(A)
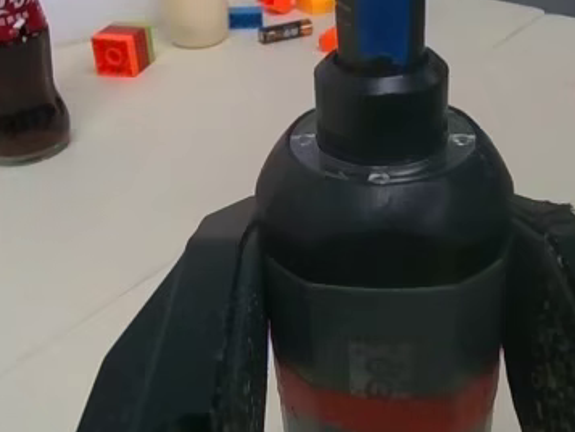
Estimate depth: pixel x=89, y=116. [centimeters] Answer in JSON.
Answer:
{"answer_cm": 45.1}
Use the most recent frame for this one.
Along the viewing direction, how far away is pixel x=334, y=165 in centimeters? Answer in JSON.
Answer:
{"answer_cm": 7.6}
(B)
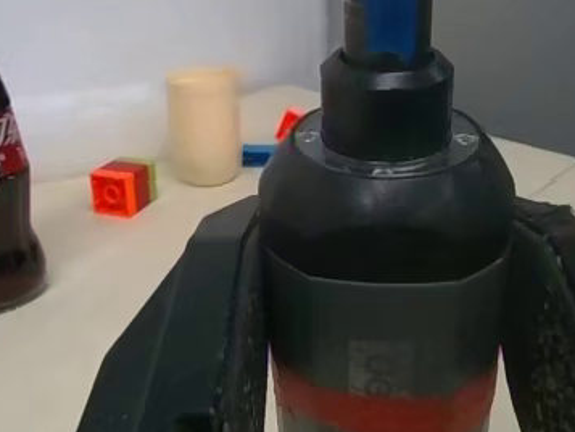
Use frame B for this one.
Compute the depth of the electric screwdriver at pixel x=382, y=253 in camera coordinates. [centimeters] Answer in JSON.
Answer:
{"answer_cm": 7.1}
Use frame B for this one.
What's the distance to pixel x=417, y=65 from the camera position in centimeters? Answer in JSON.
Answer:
{"answer_cm": 6.8}
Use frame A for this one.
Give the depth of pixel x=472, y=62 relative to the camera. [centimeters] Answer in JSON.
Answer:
{"answer_cm": 50.0}
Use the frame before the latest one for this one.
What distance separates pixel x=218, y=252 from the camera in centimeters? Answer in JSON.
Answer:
{"answer_cm": 8.0}
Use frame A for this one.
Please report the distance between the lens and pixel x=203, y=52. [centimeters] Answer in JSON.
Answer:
{"answer_cm": 54.4}
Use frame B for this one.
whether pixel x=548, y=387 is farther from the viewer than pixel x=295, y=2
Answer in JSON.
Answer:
{"answer": false}
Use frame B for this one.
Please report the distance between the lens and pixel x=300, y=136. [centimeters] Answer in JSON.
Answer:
{"answer_cm": 8.3}
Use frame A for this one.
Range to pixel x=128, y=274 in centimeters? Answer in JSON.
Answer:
{"answer_cm": 30.5}
